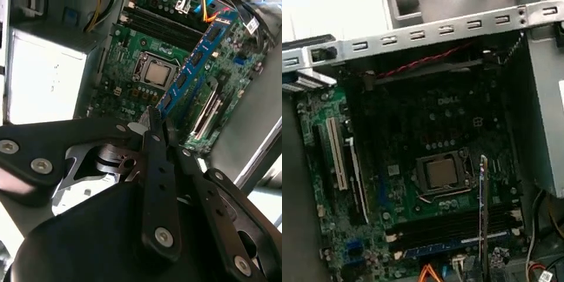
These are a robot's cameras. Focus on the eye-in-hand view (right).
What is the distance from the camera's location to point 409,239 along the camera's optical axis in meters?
0.414

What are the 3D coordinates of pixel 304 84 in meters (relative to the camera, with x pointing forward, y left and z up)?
(0.388, 0.127, 0.062)

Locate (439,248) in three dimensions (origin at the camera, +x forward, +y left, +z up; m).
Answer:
(0.401, -0.020, -0.124)

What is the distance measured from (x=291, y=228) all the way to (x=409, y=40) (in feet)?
0.747

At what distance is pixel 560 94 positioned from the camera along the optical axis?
26.7cm

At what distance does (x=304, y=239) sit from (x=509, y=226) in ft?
0.753

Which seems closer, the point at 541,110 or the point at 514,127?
the point at 541,110

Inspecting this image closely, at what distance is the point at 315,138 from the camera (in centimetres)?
42.7

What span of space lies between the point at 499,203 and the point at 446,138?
100mm

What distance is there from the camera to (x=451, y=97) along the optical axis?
0.416m

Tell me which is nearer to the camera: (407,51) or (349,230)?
(407,51)

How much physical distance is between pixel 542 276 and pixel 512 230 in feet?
0.207

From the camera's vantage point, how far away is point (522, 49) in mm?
289

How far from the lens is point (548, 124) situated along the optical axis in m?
0.268

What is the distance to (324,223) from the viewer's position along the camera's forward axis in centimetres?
42.9

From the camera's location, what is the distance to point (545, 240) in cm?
41.7

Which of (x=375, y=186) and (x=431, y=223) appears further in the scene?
(x=431, y=223)

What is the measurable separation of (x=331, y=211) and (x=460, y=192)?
0.157 m

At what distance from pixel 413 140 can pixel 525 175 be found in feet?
0.468

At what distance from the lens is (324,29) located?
1.452 feet

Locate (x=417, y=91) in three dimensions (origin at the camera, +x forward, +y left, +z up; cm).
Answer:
(41.9, 0.6, 5.9)

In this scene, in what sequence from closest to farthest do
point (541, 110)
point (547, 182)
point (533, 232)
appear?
point (541, 110)
point (547, 182)
point (533, 232)

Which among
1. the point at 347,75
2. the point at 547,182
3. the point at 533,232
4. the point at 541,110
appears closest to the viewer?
the point at 541,110
